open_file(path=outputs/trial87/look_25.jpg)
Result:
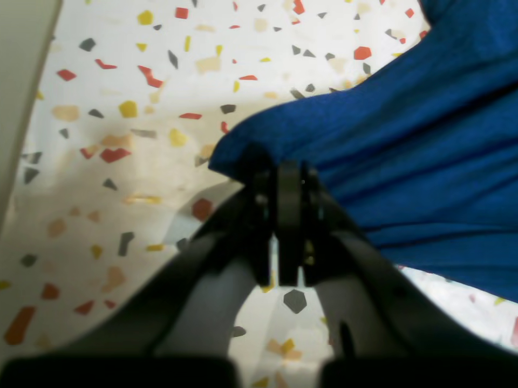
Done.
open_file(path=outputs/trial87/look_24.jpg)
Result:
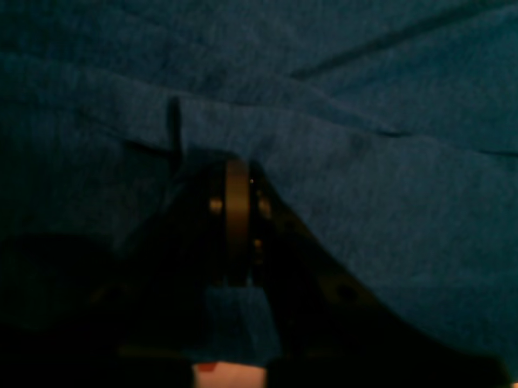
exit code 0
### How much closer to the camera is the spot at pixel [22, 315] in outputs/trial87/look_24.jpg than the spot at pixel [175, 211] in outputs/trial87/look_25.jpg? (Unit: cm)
10.1

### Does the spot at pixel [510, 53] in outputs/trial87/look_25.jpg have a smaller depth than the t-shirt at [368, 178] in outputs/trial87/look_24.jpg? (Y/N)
N

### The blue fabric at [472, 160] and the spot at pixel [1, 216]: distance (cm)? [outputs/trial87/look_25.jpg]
30.5

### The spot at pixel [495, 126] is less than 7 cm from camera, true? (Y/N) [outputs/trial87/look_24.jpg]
N

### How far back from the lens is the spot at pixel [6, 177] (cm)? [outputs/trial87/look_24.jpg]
9.4

